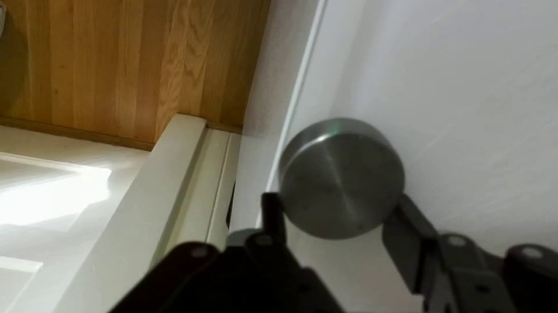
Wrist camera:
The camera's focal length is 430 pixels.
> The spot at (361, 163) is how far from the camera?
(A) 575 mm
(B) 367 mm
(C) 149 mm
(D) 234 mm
(C) 149 mm
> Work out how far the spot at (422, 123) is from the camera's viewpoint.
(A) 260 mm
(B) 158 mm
(B) 158 mm
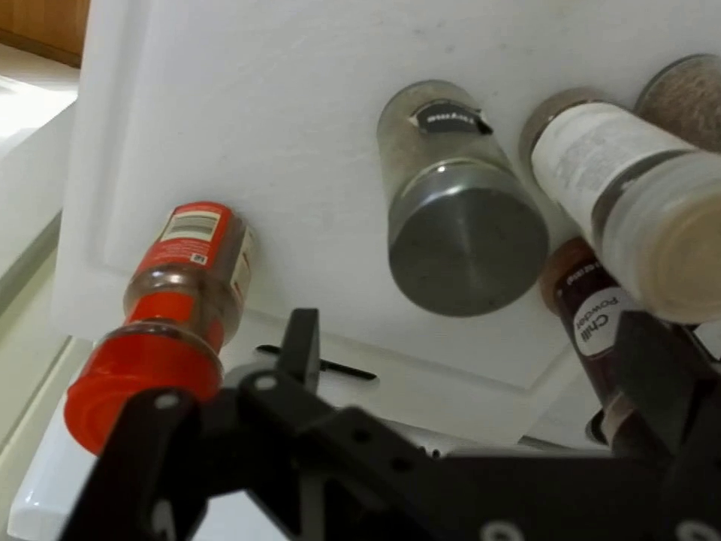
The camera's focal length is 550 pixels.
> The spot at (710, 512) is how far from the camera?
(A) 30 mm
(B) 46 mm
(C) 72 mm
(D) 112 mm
(C) 72 mm
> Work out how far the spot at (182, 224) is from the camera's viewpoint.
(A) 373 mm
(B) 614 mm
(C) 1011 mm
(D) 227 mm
(D) 227 mm
